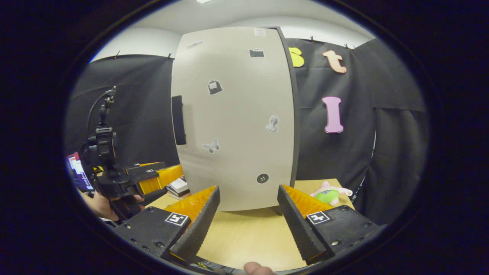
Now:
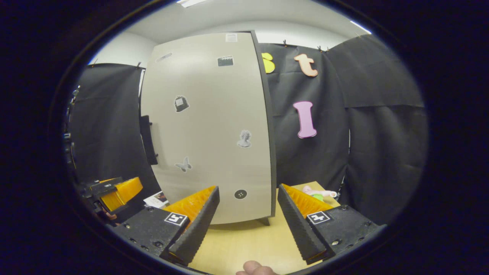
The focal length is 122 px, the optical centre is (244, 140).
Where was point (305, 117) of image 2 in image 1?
[332, 112]
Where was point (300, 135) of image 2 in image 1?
[327, 129]
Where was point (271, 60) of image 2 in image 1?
[300, 55]
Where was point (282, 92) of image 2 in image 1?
[311, 86]
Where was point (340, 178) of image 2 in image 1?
[360, 179]
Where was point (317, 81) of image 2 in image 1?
[346, 78]
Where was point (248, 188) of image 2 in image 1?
[270, 172]
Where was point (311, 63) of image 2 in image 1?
[339, 60]
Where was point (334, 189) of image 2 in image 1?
[353, 188]
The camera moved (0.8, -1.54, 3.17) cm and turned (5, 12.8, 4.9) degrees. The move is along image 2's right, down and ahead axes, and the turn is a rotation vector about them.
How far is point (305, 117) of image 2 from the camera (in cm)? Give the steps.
Same point in image 1: (332, 112)
Lens distortion: too large to triangulate
Depth ≈ 78.5 cm
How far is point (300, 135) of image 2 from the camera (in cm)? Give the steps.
Same point in image 1: (327, 129)
Lens distortion: too large to triangulate
Depth ≈ 80.5 cm
